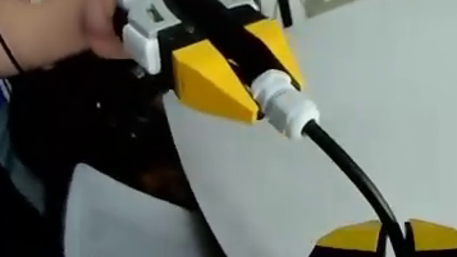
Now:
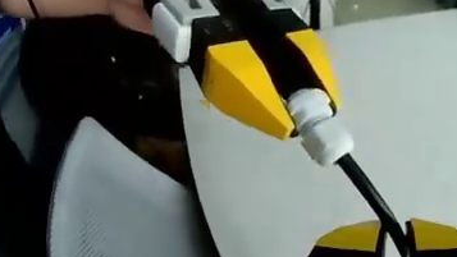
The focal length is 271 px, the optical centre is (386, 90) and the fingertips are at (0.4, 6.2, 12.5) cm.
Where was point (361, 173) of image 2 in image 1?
[335, 144]
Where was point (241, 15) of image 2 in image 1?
[201, 19]
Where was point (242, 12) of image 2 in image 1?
[202, 15]
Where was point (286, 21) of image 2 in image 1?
[243, 15]
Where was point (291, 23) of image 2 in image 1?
[248, 16]
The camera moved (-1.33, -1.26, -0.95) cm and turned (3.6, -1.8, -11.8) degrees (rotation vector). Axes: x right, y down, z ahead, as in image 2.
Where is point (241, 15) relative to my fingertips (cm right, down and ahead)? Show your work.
In image 1: (201, 19)
Lens distortion: too large to triangulate
Depth ≈ 13.1 cm
Right of the camera ≈ -8.1 cm
Down from the camera ≈ -4.1 cm
Offset = (right, down, depth) - fingertips = (-8.1, -4.1, 13.1) - (0.4, 6.2, 12.5) = (-8.5, -10.3, 0.6) cm
Between the fingers? no
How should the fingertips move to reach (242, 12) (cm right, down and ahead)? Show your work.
In image 1: (202, 15)
Lens distortion: too large to triangulate
Depth ≈ 13.1 cm
Right of the camera ≈ -8.0 cm
Down from the camera ≈ -4.3 cm
Offset = (right, down, depth) - fingertips = (-8.0, -4.3, 13.1) - (0.4, 6.2, 12.5) = (-8.4, -10.5, 0.6) cm
Between the fingers? no
